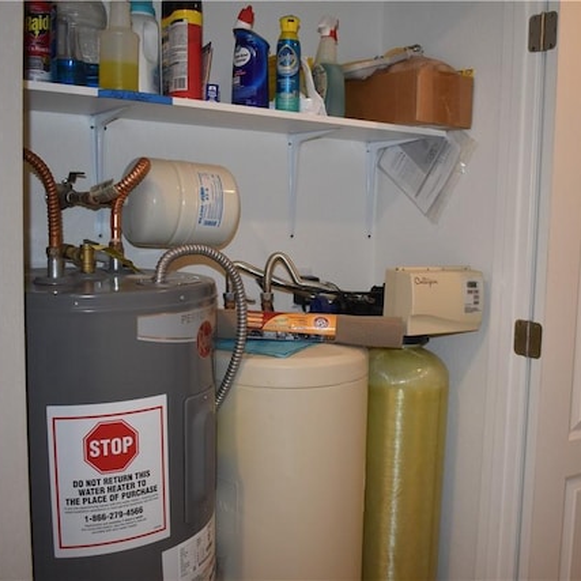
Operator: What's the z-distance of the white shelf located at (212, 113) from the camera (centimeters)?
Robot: Approximately 248 cm.
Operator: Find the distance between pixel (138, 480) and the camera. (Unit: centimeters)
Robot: It's about 206 cm away.
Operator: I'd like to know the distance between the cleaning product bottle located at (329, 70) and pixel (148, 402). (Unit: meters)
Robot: It comes to 1.18 m.
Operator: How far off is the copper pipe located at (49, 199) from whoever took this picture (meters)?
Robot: Roughly 2.20 m from the viewpoint.
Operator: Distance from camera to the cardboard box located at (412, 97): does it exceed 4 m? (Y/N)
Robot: N
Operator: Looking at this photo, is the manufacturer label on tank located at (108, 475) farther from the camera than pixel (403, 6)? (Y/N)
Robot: N
